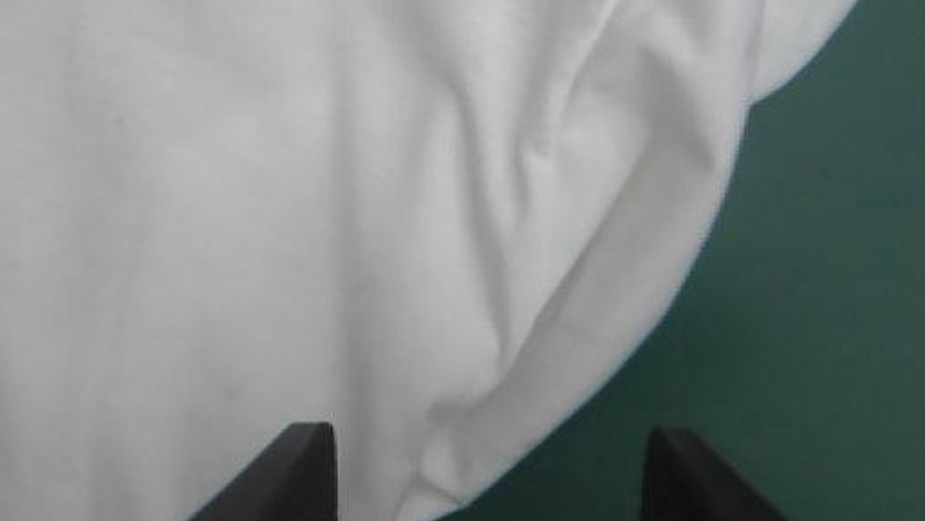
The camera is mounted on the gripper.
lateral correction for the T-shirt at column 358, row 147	left
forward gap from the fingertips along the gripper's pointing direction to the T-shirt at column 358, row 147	7 centimeters
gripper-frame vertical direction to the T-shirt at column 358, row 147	up
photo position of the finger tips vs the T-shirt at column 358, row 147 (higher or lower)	lower
